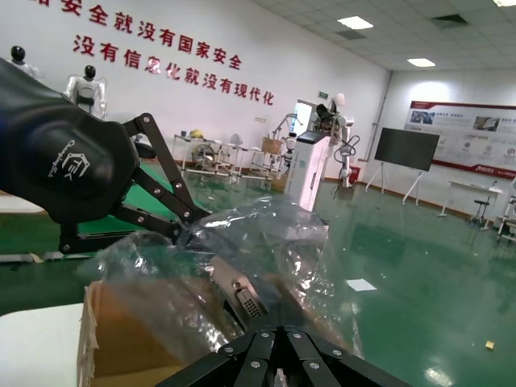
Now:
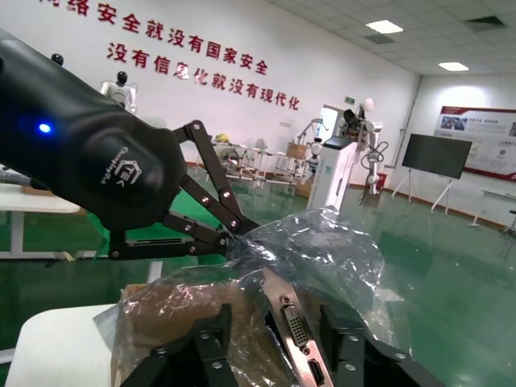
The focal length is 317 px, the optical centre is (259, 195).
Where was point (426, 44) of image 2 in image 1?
[396, 41]
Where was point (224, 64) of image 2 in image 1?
[197, 59]
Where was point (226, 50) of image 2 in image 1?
[199, 44]
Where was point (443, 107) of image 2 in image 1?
[413, 102]
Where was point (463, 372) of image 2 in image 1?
[432, 354]
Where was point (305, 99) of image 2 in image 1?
[280, 94]
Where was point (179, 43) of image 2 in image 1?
[149, 36]
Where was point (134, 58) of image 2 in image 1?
[102, 51]
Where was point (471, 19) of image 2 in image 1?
[436, 17]
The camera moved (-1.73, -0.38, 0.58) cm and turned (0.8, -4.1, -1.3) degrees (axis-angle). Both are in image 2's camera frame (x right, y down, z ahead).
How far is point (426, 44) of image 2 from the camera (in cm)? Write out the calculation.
Match in image 1: (396, 41)
Lens distortion: small
With the camera's turn undone = (396, 41) rotated by (-0.8, 4.1, 1.3) degrees = (426, 45)
Shift in y = 45 − 44 = 1 px, too small to triangulate
Depth ≈ 570.7 cm
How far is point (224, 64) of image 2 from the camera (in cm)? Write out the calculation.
Match in image 1: (197, 59)
Lens distortion: small
With the camera's turn undone = (197, 59) rotated by (-0.8, 4.1, 1.3) degrees = (224, 65)
Shift in y = 65 − 64 = 1 px, too small to triangulate
Depth ≈ 562.8 cm
